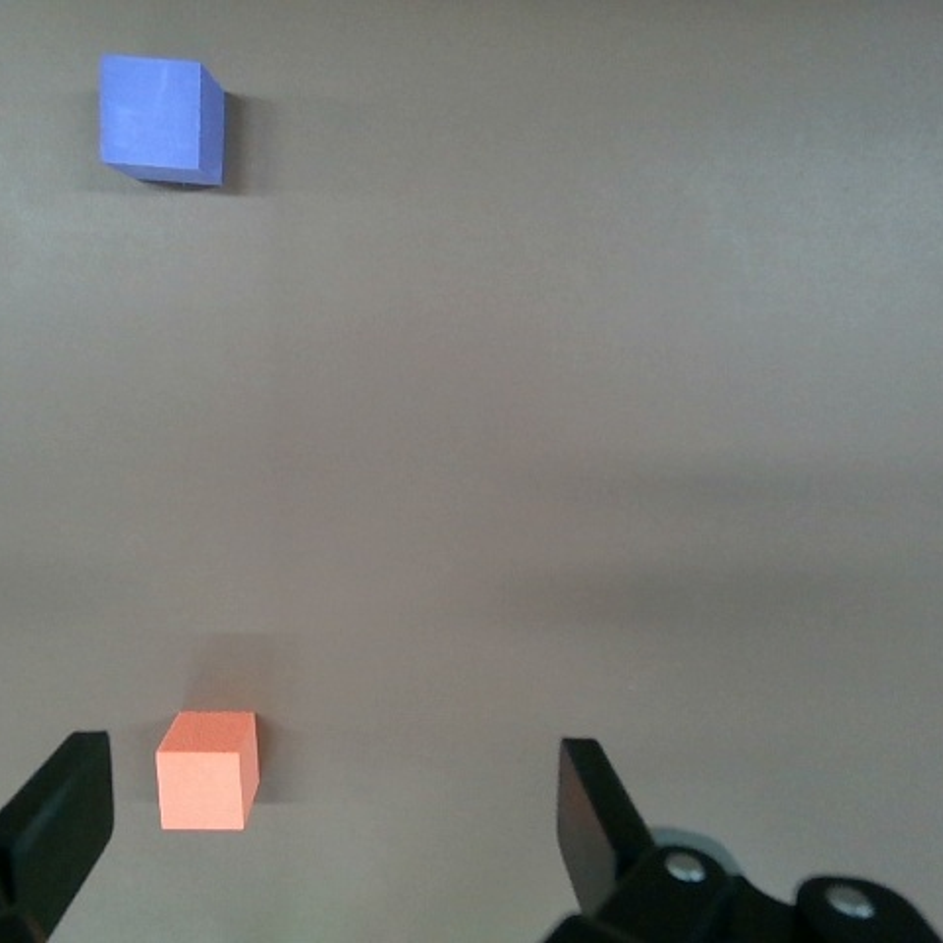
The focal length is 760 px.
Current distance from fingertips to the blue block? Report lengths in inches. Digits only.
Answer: 16.3
